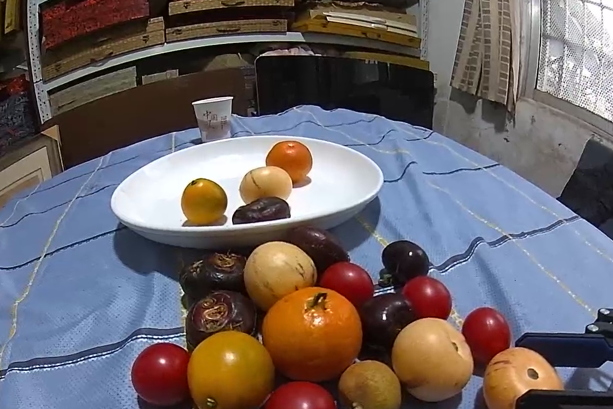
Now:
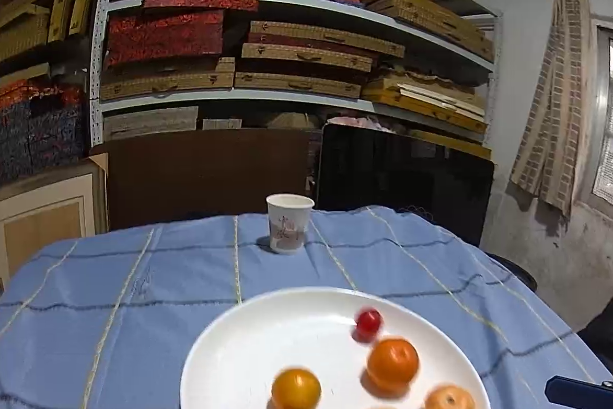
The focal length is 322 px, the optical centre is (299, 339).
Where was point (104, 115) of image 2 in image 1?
[49, 93]
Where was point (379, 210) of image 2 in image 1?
[305, 107]
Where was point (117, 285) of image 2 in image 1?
[73, 192]
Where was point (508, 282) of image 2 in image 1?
[430, 138]
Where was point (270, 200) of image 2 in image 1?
[196, 103]
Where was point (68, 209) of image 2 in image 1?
[28, 183]
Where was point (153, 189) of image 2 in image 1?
[104, 146]
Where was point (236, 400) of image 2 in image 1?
[159, 206]
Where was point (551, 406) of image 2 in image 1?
[472, 200]
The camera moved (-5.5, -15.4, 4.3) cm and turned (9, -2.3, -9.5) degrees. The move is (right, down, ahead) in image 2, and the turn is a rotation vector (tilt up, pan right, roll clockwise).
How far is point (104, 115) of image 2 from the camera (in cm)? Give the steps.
In image 1: (49, 93)
Lens distortion: too large to triangulate
Estimated depth ~ 86.3 cm
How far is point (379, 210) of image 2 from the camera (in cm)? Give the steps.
In image 1: (305, 107)
Lens distortion: too large to triangulate
Estimated depth ~ 67.2 cm
